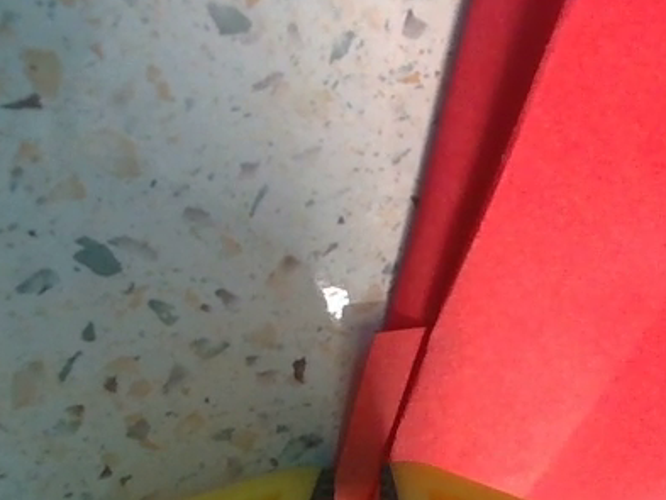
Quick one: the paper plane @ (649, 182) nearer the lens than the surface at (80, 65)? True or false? false
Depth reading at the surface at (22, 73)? Depth: 0.057 m.
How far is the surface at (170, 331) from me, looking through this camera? Close to 0.072 m.
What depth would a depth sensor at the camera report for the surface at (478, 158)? It's about 0.083 m away.
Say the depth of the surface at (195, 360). The surface at (195, 360) sits about 0.075 m away.
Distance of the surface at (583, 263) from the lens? Its depth is about 0.098 m.
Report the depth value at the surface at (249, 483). That's 0.082 m.
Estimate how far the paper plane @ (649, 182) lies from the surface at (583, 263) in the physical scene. Best guess: 0.016 m.
